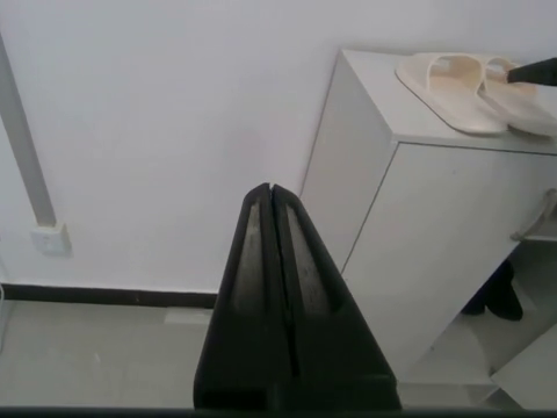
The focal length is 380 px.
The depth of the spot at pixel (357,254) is 466 mm.
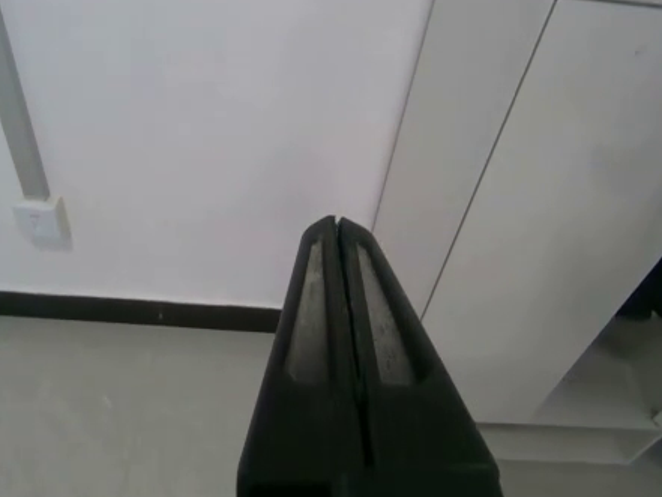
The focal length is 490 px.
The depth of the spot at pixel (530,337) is 556 mm.
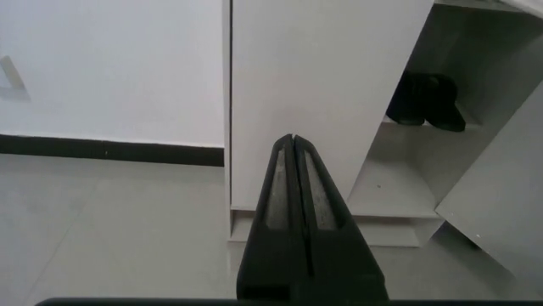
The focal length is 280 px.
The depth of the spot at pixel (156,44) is 540 mm.
